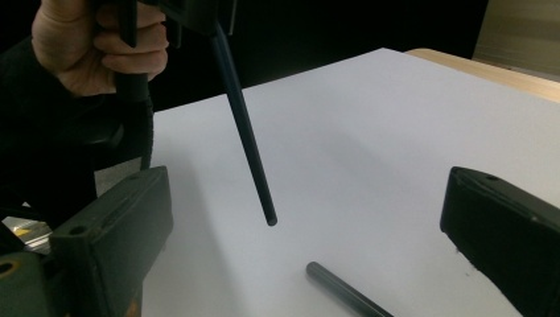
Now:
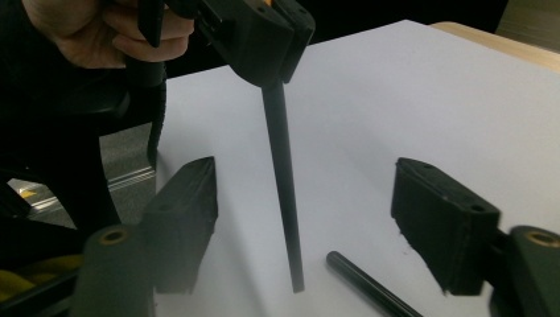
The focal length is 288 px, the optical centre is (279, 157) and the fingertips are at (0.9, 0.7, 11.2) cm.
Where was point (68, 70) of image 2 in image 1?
[70, 103]
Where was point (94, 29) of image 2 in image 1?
[89, 59]
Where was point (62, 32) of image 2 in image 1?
[64, 66]
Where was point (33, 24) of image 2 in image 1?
[41, 63]
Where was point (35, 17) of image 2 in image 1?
[41, 54]
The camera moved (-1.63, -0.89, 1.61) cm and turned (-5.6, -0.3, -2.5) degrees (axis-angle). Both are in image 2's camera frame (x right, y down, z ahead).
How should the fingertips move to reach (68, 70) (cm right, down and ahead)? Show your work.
Same point in image 1: (70, 103)
Lens distortion: small
With the camera's turn undone = (70, 103) rotated by (5.6, 0.3, 2.5) degrees = (70, 64)
Parallax in y = 64 - 70 = -6 px, too small to triangulate
Depth by eye ≈ 21.0 cm
Right of the camera ≈ -15.6 cm
Down from the camera ≈ -6.4 cm
From the fingertips = (right, down, depth) - fingertips = (-15.6, -6.4, 21.0) - (0.9, 0.7, 11.2) = (-16.5, -7.1, 9.8) cm
Between the fingers? no
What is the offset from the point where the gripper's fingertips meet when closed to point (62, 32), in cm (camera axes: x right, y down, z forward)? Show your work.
Same point in image 1: (64, 66)
Lens distortion: small
With the camera's turn undone = (64, 66) rotated by (5.6, 0.3, 2.5) degrees = (63, 25)
Parallax in y = 25 - 32 = -7 px, too small to triangulate
Depth by eye ≈ 18.0 cm
Right of the camera ≈ -13.7 cm
Down from the camera ≈ -7.9 cm
From the fingertips = (right, down, depth) - fingertips = (-13.7, -7.9, 18.0) - (0.9, 0.7, 11.2) = (-14.6, -8.6, 6.8) cm
Between the fingers? no
